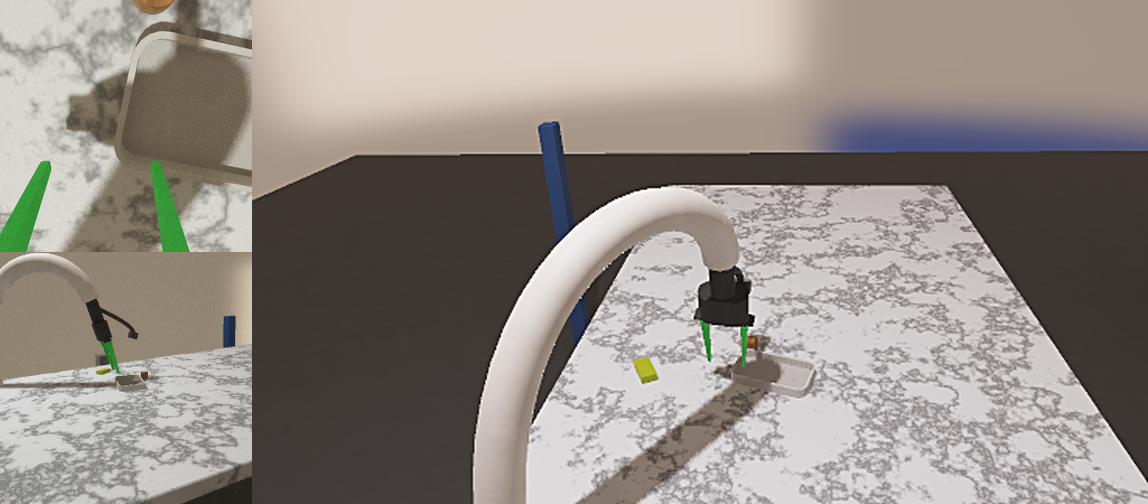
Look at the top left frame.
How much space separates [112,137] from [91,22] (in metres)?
0.079

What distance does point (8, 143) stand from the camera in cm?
16.2

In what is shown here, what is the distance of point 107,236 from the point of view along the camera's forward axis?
19.0cm

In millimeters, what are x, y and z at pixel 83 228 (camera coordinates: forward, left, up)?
(188, 37, -89)

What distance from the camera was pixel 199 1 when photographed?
13.0cm

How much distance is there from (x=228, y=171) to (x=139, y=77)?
3.86 inches

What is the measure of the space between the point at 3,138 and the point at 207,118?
150 mm

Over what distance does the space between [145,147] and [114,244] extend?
0.100 meters

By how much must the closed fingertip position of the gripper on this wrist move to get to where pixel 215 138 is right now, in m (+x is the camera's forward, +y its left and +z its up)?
(0.028, -0.079, 0.014)

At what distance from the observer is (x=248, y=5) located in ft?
0.428

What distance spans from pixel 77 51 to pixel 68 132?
58 mm

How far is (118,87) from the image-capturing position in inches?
5.81

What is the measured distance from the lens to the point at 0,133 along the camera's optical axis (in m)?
0.160

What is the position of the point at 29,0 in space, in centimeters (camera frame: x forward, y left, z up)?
(13.1, 5.9, 7.7)

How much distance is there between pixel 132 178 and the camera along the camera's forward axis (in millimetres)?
171

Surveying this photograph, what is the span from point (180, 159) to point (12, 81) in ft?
0.432

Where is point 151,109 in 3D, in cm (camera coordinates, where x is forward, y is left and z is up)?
(14.9, -1.8, 1.1)

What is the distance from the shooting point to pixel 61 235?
191 mm

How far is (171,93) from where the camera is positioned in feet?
0.477
